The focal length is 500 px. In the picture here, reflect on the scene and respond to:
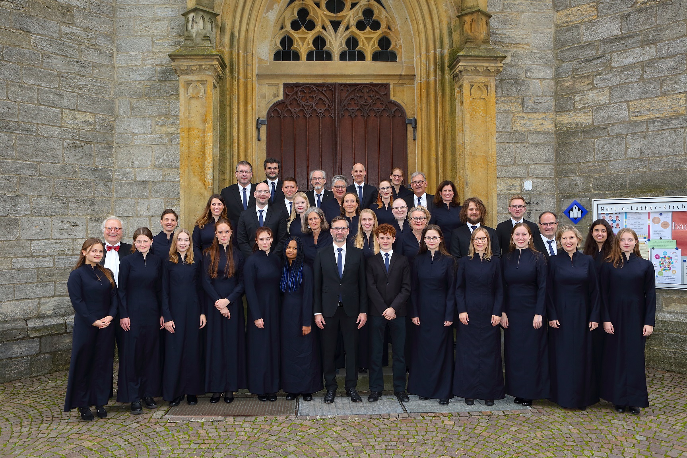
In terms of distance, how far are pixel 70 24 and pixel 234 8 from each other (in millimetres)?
2149

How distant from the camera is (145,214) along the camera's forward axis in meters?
6.89

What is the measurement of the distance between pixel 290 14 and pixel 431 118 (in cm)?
262

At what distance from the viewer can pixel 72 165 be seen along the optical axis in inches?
261

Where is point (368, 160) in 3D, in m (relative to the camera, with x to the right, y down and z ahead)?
(0.37, -1.03, 7.57)

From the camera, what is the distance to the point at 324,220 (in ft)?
17.2

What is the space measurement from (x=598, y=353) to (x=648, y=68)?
400 centimetres

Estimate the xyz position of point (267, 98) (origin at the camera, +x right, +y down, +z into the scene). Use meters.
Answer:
(-1.13, -1.95, 7.50)

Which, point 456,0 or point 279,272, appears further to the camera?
point 456,0

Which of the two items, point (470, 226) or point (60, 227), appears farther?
point (60, 227)

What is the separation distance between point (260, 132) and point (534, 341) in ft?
15.5

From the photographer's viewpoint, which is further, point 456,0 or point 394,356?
point 456,0

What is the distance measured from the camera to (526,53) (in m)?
7.13

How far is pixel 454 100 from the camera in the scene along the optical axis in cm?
700

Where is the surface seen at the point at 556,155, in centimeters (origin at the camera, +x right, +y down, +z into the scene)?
(303, -105, 716)

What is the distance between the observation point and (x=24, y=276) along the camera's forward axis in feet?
20.6

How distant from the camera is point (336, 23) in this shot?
24.9 feet

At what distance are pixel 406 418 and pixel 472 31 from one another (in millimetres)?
5004

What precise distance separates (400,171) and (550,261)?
194 cm

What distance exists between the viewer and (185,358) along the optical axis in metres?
4.84

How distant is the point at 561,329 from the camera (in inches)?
189
